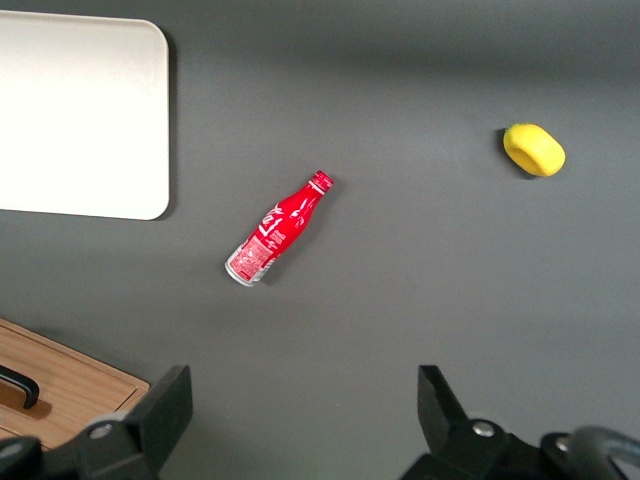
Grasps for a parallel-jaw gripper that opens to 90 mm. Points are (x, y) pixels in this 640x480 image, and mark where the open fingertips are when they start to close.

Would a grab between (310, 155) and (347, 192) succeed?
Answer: No

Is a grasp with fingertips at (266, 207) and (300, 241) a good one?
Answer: Yes

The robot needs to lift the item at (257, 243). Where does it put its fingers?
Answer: [[262, 209], [301, 243]]

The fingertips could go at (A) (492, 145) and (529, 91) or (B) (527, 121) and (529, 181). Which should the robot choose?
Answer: B

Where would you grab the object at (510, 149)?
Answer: [[511, 178], [549, 124]]

